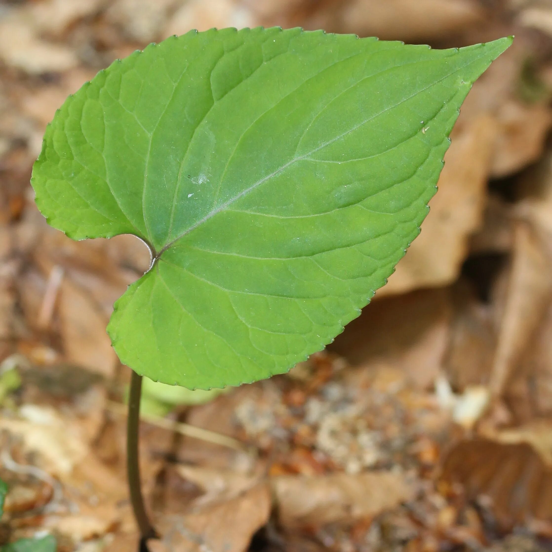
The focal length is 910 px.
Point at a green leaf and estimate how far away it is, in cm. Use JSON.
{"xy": [254, 187], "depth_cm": 11.3}
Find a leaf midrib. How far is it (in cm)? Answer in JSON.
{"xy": [301, 157], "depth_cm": 11.1}
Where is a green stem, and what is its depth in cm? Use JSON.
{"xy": [134, 460], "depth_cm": 12.7}
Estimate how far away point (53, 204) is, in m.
0.115
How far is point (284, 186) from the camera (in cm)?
11.2
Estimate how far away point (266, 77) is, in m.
0.112
